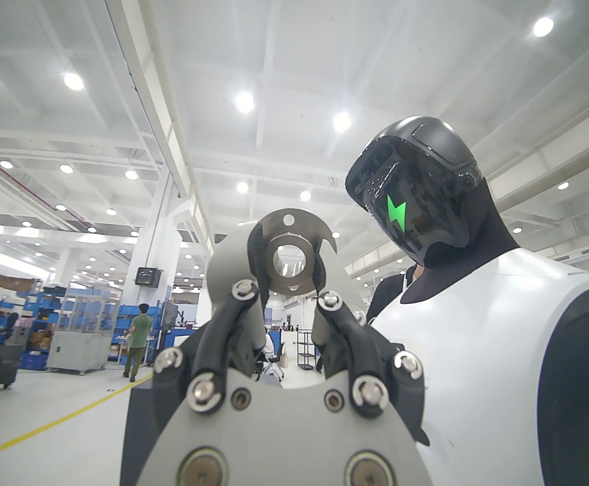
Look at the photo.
What is the depth value of the spot at pixel x=243, y=69 in metres? Answer in a sentence. -> I'd say 3.59 m.
What is the direct line distance between the spot at pixel x=62, y=164 and the spot at pixel x=167, y=262 in metres? Answer in a sentence. -> It comes to 3.39 m.
How far is the spot at pixel x=94, y=330 to the spot at pixel x=48, y=283 in metres? Tell me briefly. -> Straight line: 2.89 m.
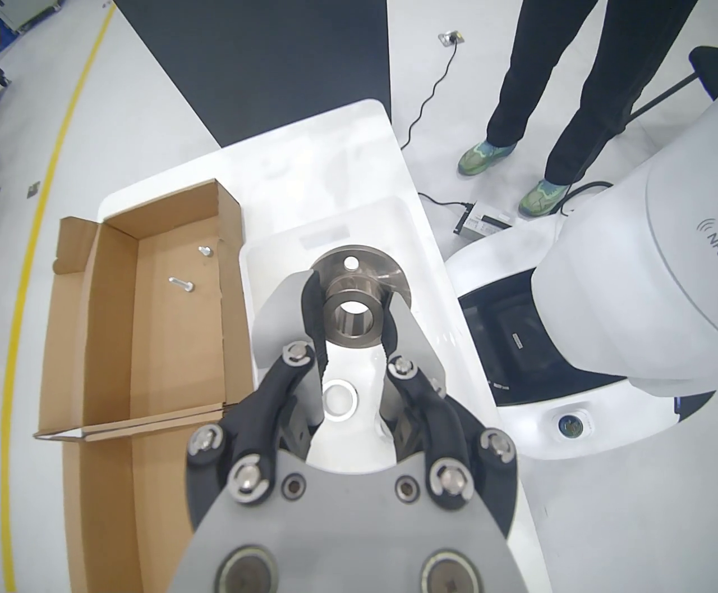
What is the depth value of the spot at pixel x=336, y=89 in metres? Answer in a sentence. -> I'd say 0.98 m.
What is the direct line distance between the spot at pixel x=534, y=60 and the spot at pixel x=128, y=51 in metres? Answer in a sentence. -> It comes to 3.08 m.
How far is the spot at pixel x=395, y=422 to the spot at pixel x=174, y=300 in metres? Tell me briefly. -> Straight line: 0.44 m.
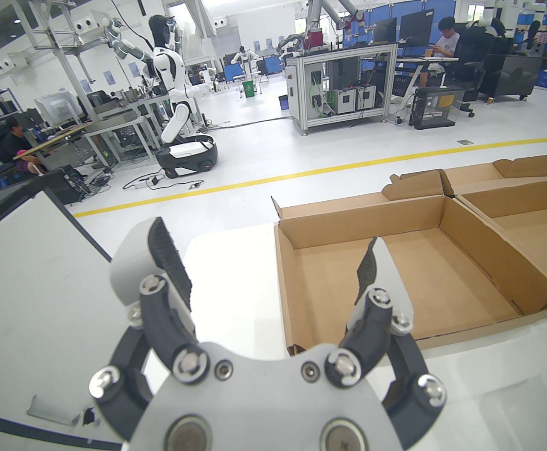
What is the depth value of the spot at pixel x=342, y=141 in metres? Answer in a sentence. -> I'd say 2.48 m.
What is the direct line distance between the spot at pixel x=342, y=141 and the spot at pixel x=465, y=328 in metres? Answer in a sentence. -> It comes to 2.62 m.
How far is the spot at pixel x=452, y=393 to the spot at pixel x=390, y=59 in metres? Tell me briefly. -> Straight line: 3.34 m.
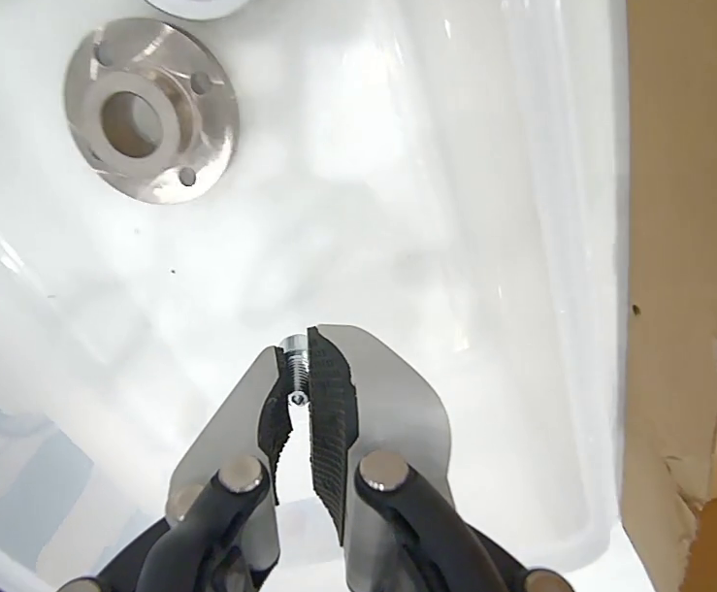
What is the depth value of the spot at pixel x=131, y=220 in metres? Answer in a sentence. -> I'd say 0.18 m.
What is the direct line distance between the spot at pixel x=187, y=273 and the spot at pixel x=56, y=411 in metres? Answer in a sentence. -> It comes to 0.11 m.
How far is the spot at pixel x=431, y=146 to the spot at pixel x=199, y=208 in metres? Tell me briefly. -> Straight line: 0.09 m.
